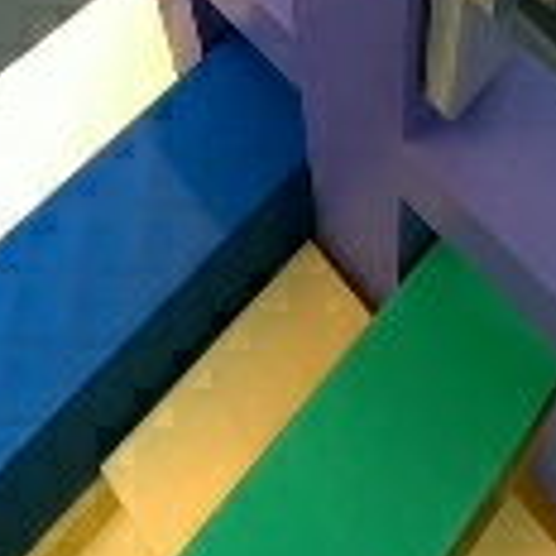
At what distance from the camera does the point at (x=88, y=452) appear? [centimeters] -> 18.8 centimeters.
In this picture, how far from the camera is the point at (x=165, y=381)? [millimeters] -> 197 millimeters.
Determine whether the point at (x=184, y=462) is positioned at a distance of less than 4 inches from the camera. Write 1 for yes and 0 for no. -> 0
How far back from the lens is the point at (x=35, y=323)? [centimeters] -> 17.4 centimeters.
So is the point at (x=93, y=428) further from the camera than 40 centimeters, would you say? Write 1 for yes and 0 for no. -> 0
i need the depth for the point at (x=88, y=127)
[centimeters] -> 22.7 centimeters.
